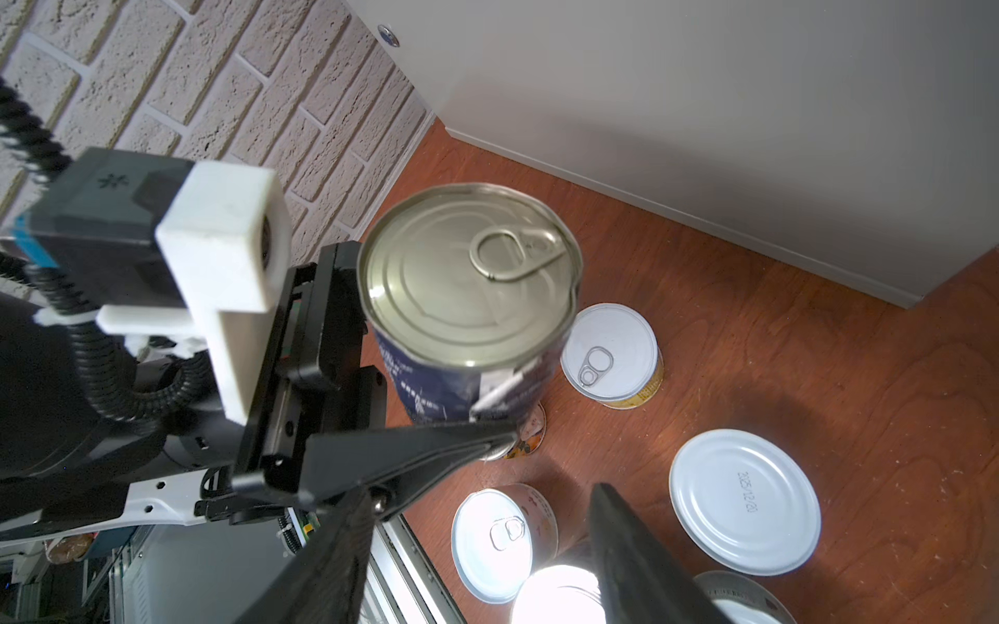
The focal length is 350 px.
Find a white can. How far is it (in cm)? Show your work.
Location: (612, 358)
Edge pixels: (598, 401), (634, 311)
Size in the image = √((634 − 598)² + (401 − 311)²) = 97 px
Actual size ≈ 7.3 cm
Distance = focal length × actual size ÷ size in the image = 350 × 7.3 ÷ 97 = 26.3 cm
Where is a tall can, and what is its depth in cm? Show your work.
Location: (470, 271)
Edge pixels: (362, 305), (578, 300)
Size in the image = √((578 − 362)² + (305 − 300)²) = 216 px
Actual size ≈ 6.6 cm
Distance = focal length × actual size ÷ size in the image = 350 × 6.6 ÷ 216 = 10.7 cm
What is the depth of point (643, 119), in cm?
24.9
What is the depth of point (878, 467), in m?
0.23
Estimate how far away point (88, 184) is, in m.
0.08
